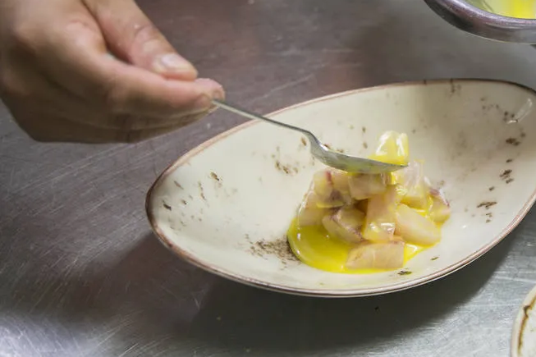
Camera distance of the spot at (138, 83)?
about 20.1 inches
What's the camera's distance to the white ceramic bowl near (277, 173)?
about 24.6 inches
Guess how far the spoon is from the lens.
about 23.3 inches
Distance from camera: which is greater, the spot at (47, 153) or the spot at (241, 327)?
the spot at (47, 153)
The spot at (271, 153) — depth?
about 24.6 inches
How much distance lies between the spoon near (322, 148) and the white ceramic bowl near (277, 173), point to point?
about 1.8 inches
